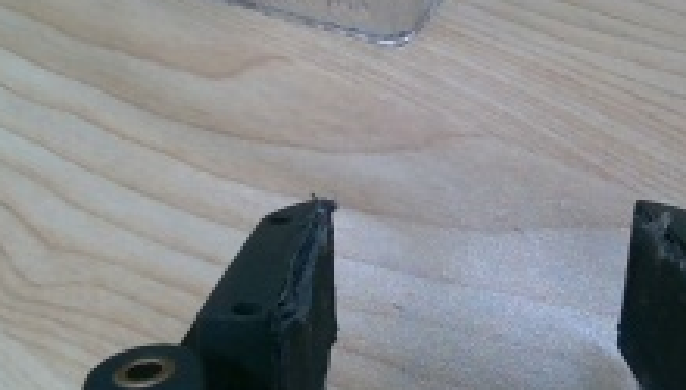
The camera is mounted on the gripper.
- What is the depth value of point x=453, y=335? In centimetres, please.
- 12.2 centimetres
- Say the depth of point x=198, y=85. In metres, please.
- 0.171 metres
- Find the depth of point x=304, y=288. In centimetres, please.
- 8.2 centimetres
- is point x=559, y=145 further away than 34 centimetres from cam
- no
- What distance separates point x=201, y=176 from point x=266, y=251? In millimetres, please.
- 71 millimetres
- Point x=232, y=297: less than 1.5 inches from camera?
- no
